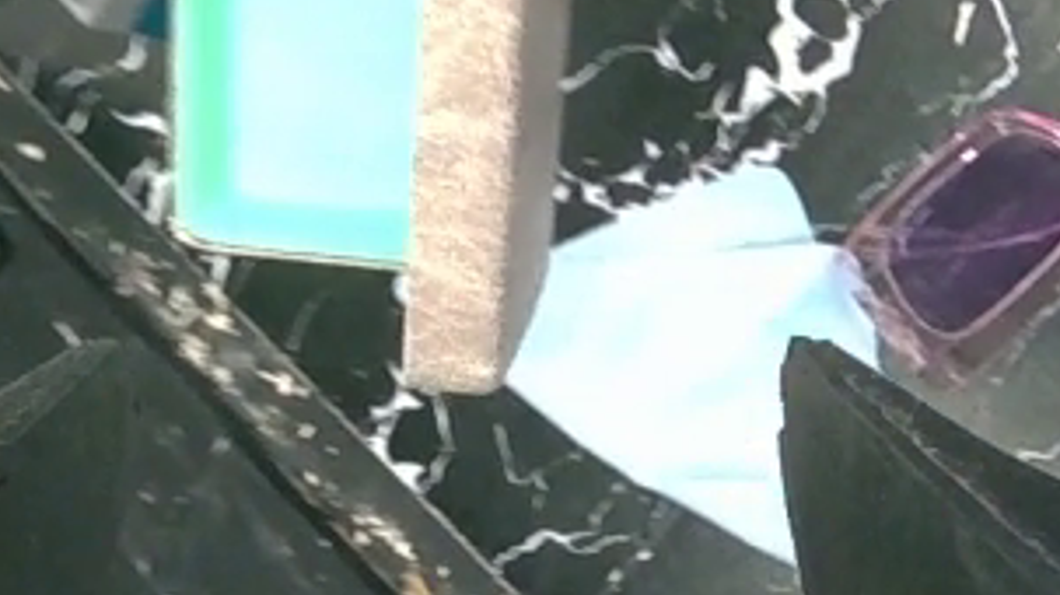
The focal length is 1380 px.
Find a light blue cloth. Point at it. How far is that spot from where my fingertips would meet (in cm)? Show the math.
Where the fingertips would meet: at (453, 379), depth ~ 14.9 cm
Light blue cloth: at (669, 313), depth ~ 37.1 cm
Ahead = object depth - fingertip depth = 37.1 - 14.9 = 22.2 cm
Right of the fingertips ~ 5.6 cm
Down from the fingertips ~ 1.2 cm
Total distance = sqrt(ahead**2 + right**2 + down**2) = sqrt(22.2**2 + 5.6**2 + 1.2**2) = 22.9 cm
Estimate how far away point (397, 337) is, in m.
0.414
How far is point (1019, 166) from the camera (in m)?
0.333
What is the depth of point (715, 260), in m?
0.367
